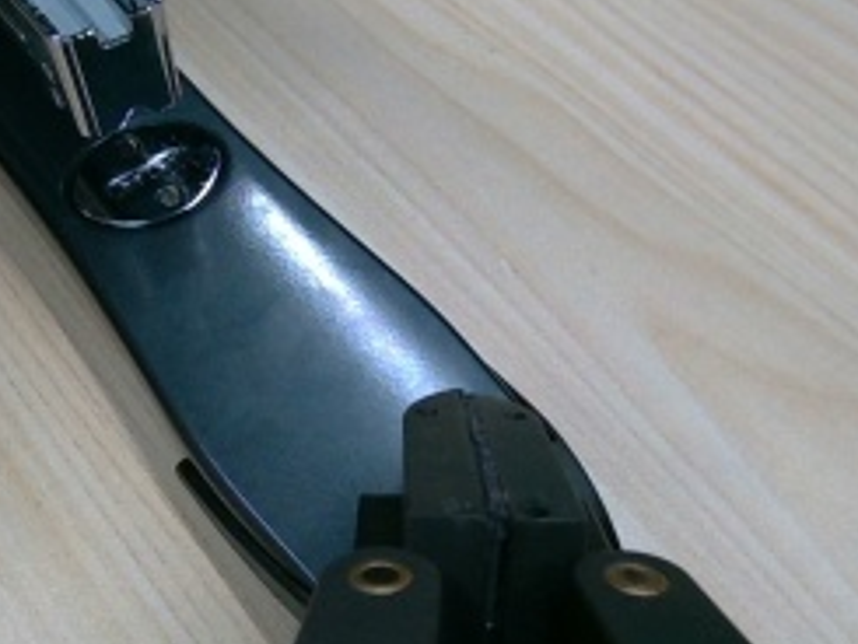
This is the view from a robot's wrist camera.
Query: checking depth order, the wooden table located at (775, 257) or the round anvil plate nearer the camera? Tell me briefly.
Result: The round anvil plate, I think.
Query: Along the viewing direction, how far away is the silver staple channel in cm? Tell me briefly.
Result: 11.1 cm or so.
Query: With the gripper opened to 6 cm, will the round anvil plate fit between the fingers?
Result: yes
Query: The silver staple channel located at (96, 47) and the wooden table: distance in cm? Tell me briefly.
Result: About 13.5 cm.
